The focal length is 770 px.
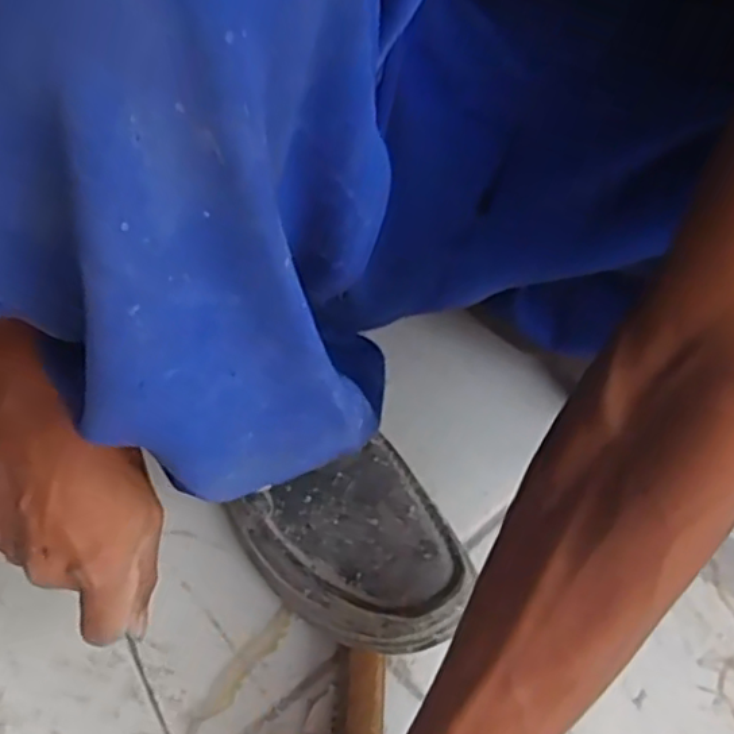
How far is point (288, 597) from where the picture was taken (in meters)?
0.423

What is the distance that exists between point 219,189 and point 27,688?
0.372 metres

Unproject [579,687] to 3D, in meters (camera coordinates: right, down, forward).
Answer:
(0.078, 0.120, 0.271)

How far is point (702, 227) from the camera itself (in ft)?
0.813

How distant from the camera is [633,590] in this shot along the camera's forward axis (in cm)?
25.3

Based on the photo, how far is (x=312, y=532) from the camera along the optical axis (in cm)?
41.1

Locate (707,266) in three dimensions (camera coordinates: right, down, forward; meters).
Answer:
(0.099, -0.025, 0.246)

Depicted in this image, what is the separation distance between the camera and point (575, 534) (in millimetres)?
267

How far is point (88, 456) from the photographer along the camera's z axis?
30.9 centimetres

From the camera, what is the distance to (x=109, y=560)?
31.0 centimetres

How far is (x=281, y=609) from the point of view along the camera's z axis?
1.424 ft

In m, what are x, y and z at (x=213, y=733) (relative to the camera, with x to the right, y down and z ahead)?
(-0.085, 0.202, 0.388)

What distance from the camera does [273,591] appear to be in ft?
1.443
